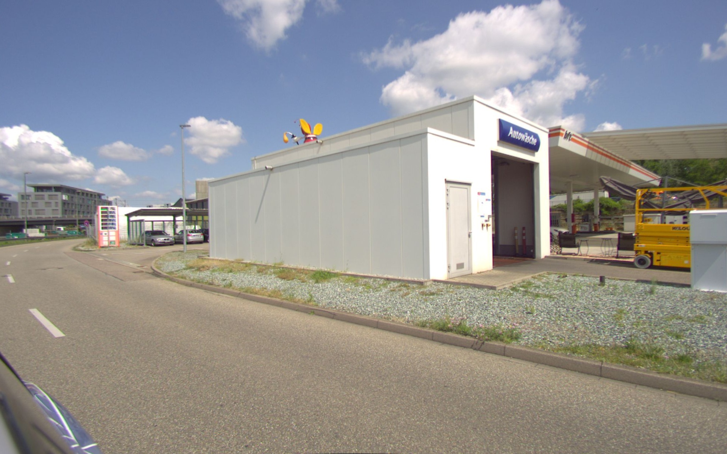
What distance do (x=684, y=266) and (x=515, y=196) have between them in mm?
5533

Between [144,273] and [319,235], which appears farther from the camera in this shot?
[144,273]

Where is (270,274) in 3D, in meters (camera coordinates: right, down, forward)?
(-2.58, 1.39, 11.19)

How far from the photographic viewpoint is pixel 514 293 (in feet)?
23.1

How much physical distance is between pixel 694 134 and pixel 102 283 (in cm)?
2569

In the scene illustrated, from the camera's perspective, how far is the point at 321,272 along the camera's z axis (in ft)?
32.4

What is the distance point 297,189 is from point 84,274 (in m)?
9.61

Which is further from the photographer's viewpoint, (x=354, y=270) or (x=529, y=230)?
(x=529, y=230)

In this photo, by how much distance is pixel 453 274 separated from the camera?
28.8 ft

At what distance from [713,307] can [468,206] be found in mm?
4757

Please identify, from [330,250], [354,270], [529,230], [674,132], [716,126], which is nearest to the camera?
[354,270]

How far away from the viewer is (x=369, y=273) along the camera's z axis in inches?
371

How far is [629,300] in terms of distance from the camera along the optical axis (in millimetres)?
6354

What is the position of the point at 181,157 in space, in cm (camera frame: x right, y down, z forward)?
(-1030, -389, 2204)

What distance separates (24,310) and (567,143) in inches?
776

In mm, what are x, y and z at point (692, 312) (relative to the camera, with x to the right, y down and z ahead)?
(4900, 1232, 5537)

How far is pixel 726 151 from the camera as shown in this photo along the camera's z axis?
21650mm

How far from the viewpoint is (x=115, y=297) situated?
29.8ft

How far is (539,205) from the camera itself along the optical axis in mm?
12849

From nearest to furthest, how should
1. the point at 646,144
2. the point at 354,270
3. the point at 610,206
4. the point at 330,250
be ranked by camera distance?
the point at 354,270, the point at 330,250, the point at 646,144, the point at 610,206

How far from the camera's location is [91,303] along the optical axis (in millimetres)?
8238

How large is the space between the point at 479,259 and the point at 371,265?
2.81 m

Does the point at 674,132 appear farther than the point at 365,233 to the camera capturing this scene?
Yes
